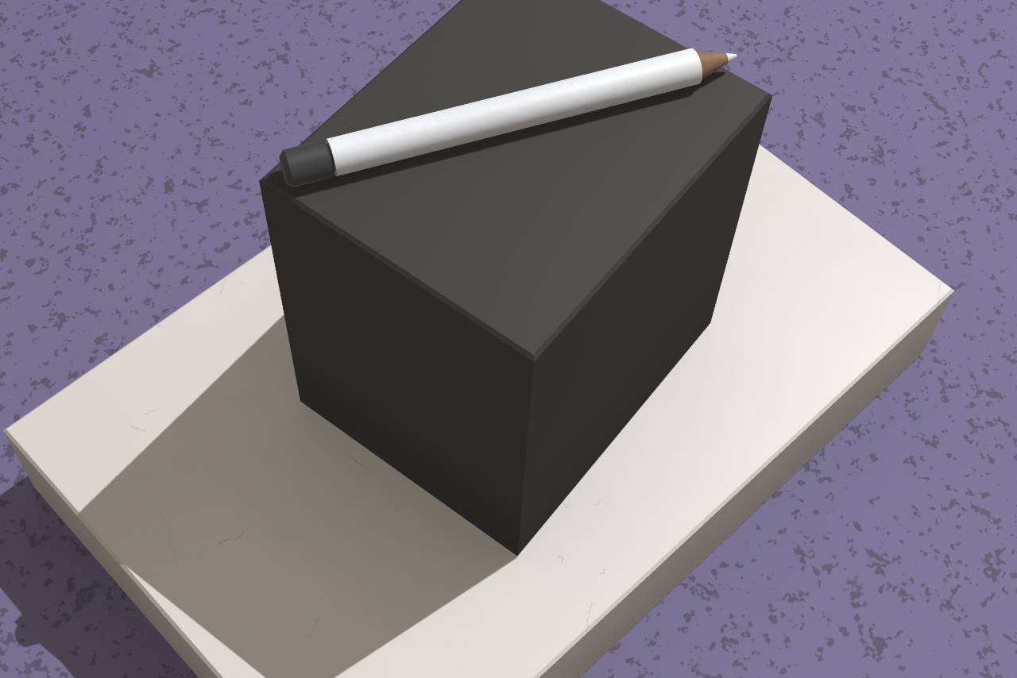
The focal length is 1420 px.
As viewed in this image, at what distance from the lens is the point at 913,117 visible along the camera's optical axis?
469 millimetres

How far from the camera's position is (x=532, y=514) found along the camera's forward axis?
0.333 metres

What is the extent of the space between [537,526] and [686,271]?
71 mm

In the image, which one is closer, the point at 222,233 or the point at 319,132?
the point at 319,132

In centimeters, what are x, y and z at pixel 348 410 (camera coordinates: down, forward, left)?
(1.8, 34.7, 3.9)

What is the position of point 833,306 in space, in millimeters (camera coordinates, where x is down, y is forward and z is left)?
(-9, 386, -88)

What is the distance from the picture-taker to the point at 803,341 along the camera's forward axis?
1.246 ft

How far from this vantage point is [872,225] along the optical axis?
0.444 m

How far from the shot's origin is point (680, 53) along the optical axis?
300 millimetres

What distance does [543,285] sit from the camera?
0.276 metres

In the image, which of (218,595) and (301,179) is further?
(218,595)

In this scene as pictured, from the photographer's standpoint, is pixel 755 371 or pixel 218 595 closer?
pixel 218 595

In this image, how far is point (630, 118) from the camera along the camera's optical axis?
0.984ft

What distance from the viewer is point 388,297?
11.35 inches

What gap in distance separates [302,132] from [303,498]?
15.2cm

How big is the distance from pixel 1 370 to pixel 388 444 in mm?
132

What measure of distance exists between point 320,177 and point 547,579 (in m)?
0.116

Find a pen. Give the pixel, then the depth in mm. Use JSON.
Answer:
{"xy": [496, 115], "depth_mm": 290}
